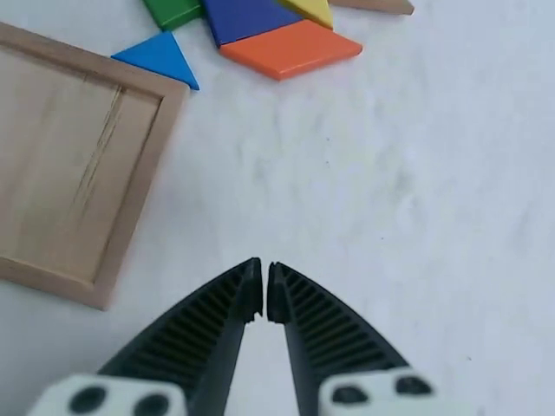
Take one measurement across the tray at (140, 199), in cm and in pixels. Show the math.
Actual span ≈ 12.2 cm
Opposite edges: (20, 284), (96, 53)
Apparent span = √((96 − 20)² + (284 − 53)²) = 243 px
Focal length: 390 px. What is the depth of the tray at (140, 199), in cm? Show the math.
Depth = focal length × actual span / apparent span = 390 × 12.2 / 243 = 19.6 cm
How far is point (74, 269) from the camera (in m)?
0.194
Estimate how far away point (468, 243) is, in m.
0.202
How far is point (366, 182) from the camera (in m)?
0.205
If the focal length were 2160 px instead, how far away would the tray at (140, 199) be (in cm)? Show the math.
Depth = focal length × actual span / apparent span = 2160 × 12.2 / 243 = 108.4 cm
